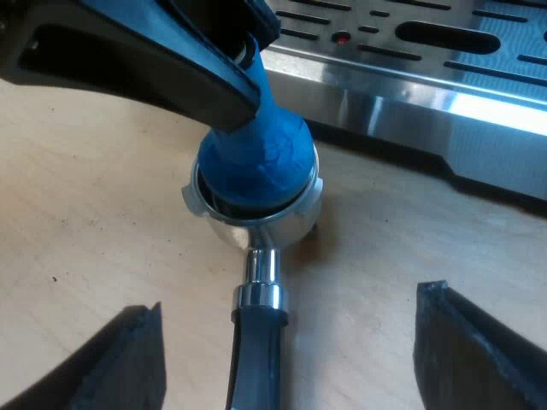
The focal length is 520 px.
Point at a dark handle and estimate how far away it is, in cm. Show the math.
Pixel: (255, 373)
Endpoints: (233, 357), (280, 360)
Span in the image = √((280 − 233)² + (360 − 357)²) = 47 px
Real span ≈ 2.0 cm
Depth = focal length × real span ÷ span in the image = 520 × 2.0 ÷ 47 = 22.1 cm
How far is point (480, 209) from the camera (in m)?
0.285
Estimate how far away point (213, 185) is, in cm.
21.6
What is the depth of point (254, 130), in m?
0.190
